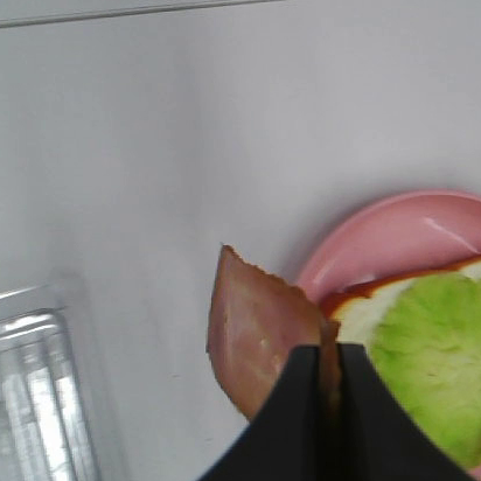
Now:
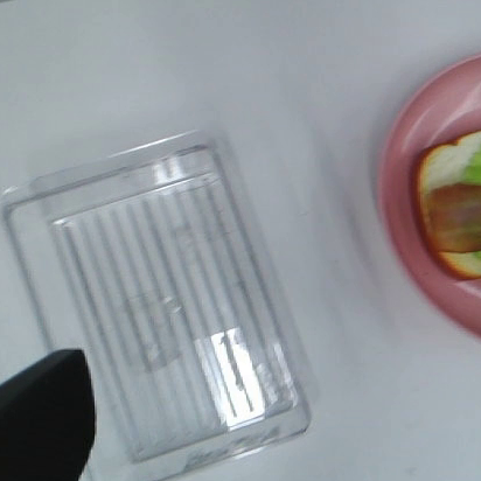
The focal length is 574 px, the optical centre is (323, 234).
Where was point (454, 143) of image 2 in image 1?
[367, 295]
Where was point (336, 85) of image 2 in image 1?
[229, 212]
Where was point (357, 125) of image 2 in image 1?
[252, 262]
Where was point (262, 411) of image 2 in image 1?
out of view
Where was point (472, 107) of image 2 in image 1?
[384, 249]
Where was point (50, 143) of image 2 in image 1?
out of view
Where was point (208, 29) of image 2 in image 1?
[61, 127]
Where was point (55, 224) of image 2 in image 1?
out of view
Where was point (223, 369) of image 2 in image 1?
out of view
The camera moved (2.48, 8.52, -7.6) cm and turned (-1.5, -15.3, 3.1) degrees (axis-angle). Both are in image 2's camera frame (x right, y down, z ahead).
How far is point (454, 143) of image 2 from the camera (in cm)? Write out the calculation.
Same point in image 1: (367, 295)
Lens distortion: small
With the camera's turn undone = (367, 295) rotated by (1.5, 15.3, -3.1) degrees = (531, 276)
Shift in y = 276 - 143 = 133 px
Pixels from centre = 276 - 234 = 42 px
Depth = (focal length * move down - pixels from centre * move ahead) / shift = (574 * 8.52 - 42 * (-7.6)) / 133 = (4890.48 - (-319.2)) / 133 = 5209.68 / 133 = 39.2 cm
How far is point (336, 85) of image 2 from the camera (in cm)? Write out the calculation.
Same point in image 1: (229, 212)
Lens distortion: small
With the camera's turn undone = (229, 212) rotated by (1.5, 15.3, -3.1) degrees = (382, 198)
Shift in y = 198 - 85 = 113 px
Pixels from centre = 198 - 234 = -36 px
Depth = (focal length * move down - pixels from centre * move ahead) / shift = (574 * 8.52 - (-36) * (-7.6)) / 113 = (4890.48 - 273.6) / 113 = 4616.88 / 113 = 40.9 cm
